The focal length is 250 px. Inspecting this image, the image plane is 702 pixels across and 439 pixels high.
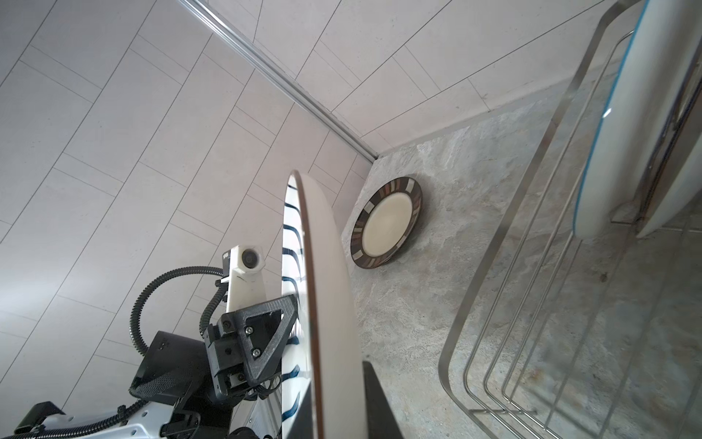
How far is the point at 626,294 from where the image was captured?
9.09 inches

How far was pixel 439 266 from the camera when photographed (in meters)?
0.418

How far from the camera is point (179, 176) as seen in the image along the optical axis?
64.5 centimetres

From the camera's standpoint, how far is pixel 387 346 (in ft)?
1.424

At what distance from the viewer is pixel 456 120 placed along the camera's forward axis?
57.3 centimetres

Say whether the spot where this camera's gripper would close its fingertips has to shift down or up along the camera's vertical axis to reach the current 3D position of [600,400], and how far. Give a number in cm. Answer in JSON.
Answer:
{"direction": "down", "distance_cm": 8.3}

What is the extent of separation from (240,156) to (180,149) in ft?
0.477

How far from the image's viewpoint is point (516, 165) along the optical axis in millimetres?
385

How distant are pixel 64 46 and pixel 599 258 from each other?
1.006m

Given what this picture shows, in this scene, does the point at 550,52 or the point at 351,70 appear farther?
the point at 351,70

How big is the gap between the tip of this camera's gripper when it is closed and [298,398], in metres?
0.114

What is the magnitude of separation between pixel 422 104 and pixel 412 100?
0.024 m

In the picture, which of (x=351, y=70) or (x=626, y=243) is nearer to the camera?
(x=626, y=243)

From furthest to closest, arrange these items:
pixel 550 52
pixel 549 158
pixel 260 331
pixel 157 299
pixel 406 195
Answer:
pixel 157 299 → pixel 406 195 → pixel 550 52 → pixel 549 158 → pixel 260 331

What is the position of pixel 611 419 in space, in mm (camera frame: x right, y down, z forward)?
(232, 143, 207)

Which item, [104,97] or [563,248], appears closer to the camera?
[563,248]

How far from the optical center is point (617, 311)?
231mm

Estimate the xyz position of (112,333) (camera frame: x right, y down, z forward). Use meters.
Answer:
(-0.554, 0.220, 0.604)

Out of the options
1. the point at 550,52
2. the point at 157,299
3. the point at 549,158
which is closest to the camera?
the point at 549,158

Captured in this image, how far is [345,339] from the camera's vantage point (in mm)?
61

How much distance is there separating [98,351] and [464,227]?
85.7cm

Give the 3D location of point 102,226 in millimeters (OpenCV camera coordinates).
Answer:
(-560, -24, 588)

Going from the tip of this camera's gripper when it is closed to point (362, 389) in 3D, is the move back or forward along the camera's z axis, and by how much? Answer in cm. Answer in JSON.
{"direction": "back", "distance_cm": 3.5}

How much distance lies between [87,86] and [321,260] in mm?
818

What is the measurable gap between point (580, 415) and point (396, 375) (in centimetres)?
22.0

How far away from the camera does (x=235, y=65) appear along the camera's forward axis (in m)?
0.677

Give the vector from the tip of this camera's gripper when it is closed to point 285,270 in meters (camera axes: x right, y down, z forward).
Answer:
(-0.045, -0.022, 0.125)
